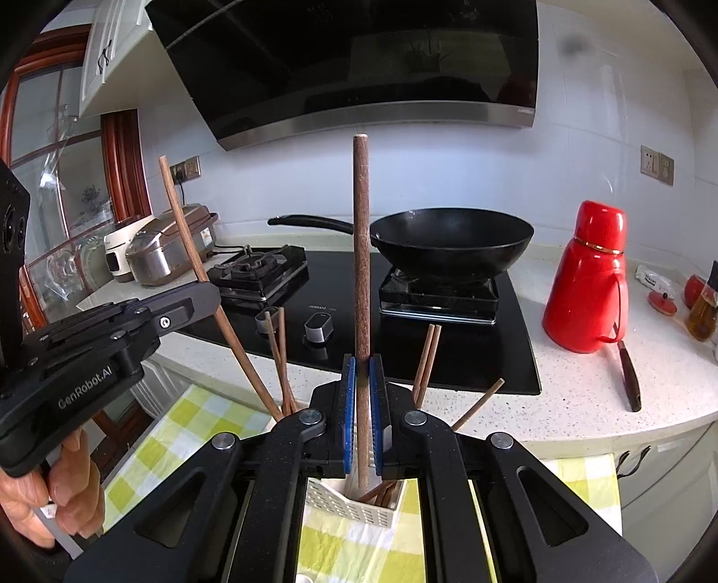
deeper object, the surface at (200, 339) vs the surface at (514, 351):
surface at (200, 339)
range to the surface at (282, 117) (millimeters):
615
the surface at (541, 130) vs the surface at (212, 356) closest:
surface at (212, 356)
the surface at (514, 351)–the surface at (282, 117) distance (millimeters):
764
camera depth of the surface at (289, 148) (millimeters):
773
measured depth of the surface at (494, 370) (millimeters):
351
Euclidean distance the surface at (494, 370) to the surface at (541, 130) (millimeters):
646
